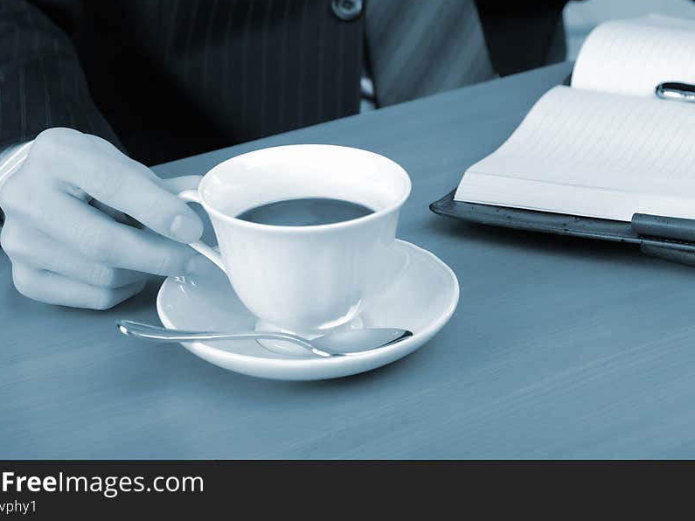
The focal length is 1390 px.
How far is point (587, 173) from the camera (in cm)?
82.0
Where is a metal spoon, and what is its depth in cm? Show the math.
Position in the image: (316, 346)
Edges: (120, 328), (406, 338)
Span in the image = sqrt((406 - 120)^2 + (338 - 328)^2) = 286 px
Real span ≈ 13.8 cm
Distance = focal length * real span / span in the image = 1390 * 13.8 / 286 = 67.1 cm
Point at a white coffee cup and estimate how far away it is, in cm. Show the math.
Position in the image: (302, 253)
Edges: (191, 245), (395, 229)
Span in the image = sqrt((395 - 191)^2 + (245 - 229)^2) = 205 px
Real span ≈ 10.1 cm
Distance = focal length * real span / span in the image = 1390 * 10.1 / 205 = 68.5 cm
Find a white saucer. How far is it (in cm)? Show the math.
Position in the image: (392, 308)
Edges: (167, 326), (455, 305)
Span in the image = sqrt((455 - 167)^2 + (326 - 305)^2) = 289 px
Real span ≈ 14.8 cm
Distance = focal length * real span / span in the image = 1390 * 14.8 / 289 = 71.2 cm
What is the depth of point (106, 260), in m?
0.74
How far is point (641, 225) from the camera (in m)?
0.76
